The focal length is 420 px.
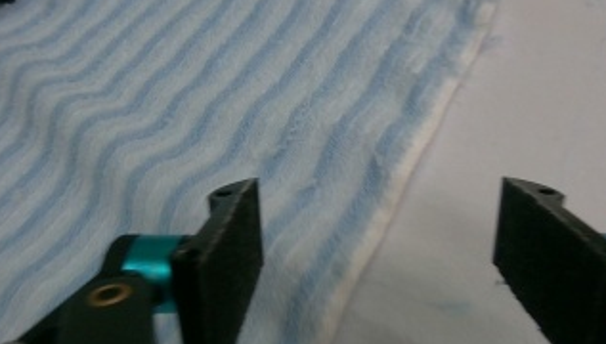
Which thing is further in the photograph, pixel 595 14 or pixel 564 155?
pixel 595 14

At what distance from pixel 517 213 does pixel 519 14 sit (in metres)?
0.135

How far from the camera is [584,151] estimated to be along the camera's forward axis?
143mm

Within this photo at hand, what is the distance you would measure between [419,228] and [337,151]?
44 millimetres

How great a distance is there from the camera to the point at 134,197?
16.7cm

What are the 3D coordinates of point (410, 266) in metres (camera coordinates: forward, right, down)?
(0.133, 0.035, 0.031)

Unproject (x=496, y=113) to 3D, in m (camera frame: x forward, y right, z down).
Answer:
(0.158, 0.076, -0.023)

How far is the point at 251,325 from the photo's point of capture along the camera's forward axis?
0.434 feet

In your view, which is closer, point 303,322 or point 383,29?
point 303,322

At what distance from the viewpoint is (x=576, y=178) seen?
0.138 metres

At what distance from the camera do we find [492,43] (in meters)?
0.178

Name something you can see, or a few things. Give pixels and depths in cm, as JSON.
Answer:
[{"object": "hem", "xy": [390, 213], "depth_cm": 14.4}]

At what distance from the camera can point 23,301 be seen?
151mm

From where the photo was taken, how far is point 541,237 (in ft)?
0.256

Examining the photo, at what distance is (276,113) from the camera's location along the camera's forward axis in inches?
6.97

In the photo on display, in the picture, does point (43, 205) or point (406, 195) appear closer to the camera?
point (406, 195)

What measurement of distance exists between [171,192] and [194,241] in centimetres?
9.3

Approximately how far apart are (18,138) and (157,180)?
7.6cm
